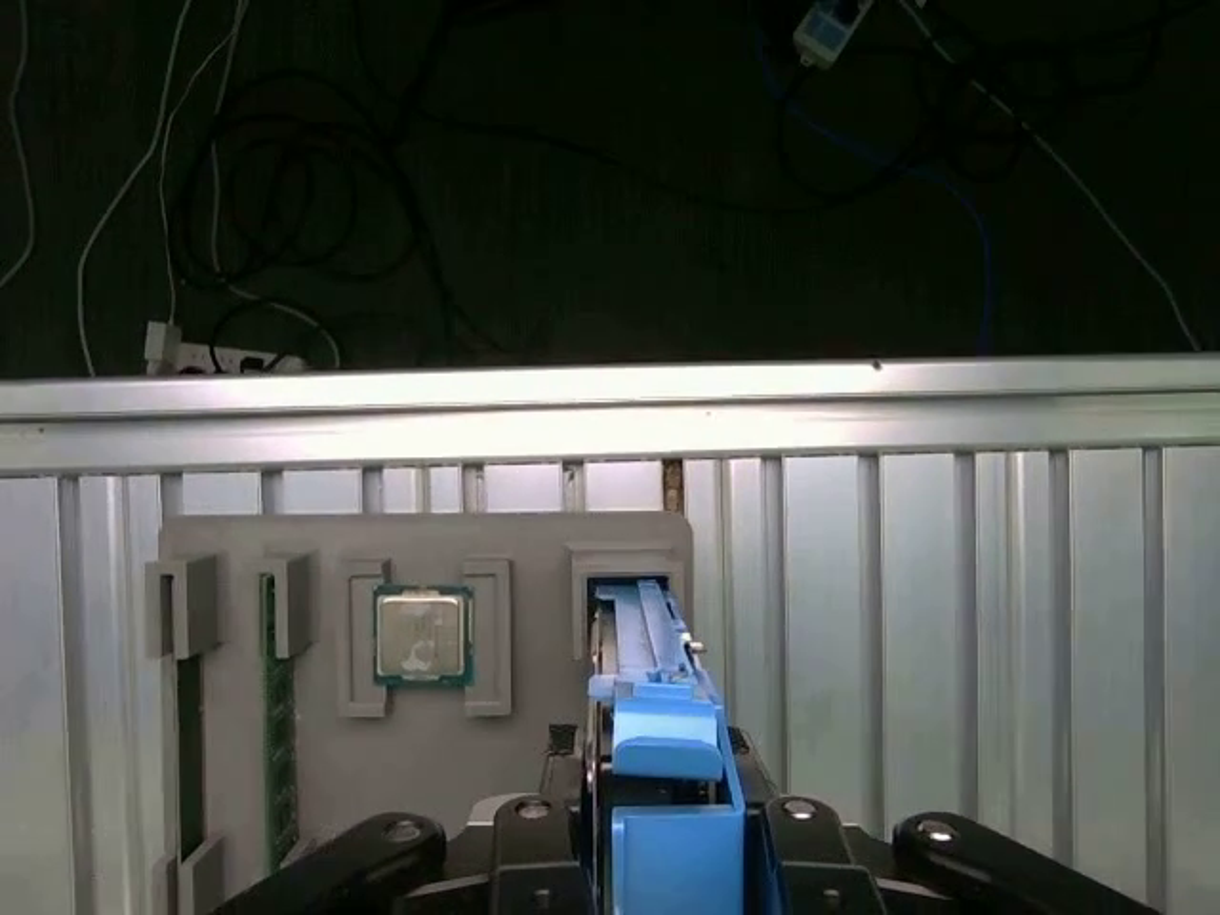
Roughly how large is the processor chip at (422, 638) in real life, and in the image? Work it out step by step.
Physical span ≈ 3.5 cm
Edge pixels: (422, 588), (422, 681)
Apparent span = 681 - 588 = 93 px
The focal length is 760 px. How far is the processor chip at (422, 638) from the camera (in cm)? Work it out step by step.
Distance from the camera = focal length * physical span / apparent span = 760 * 3.5 / 93 = 28.6 cm
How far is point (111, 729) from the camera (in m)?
0.298
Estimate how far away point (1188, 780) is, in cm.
31.3
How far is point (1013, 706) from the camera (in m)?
0.311
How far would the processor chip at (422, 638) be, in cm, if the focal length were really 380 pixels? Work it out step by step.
Distance from the camera = focal length * physical span / apparent span = 380 * 3.5 / 93 = 14.3 cm
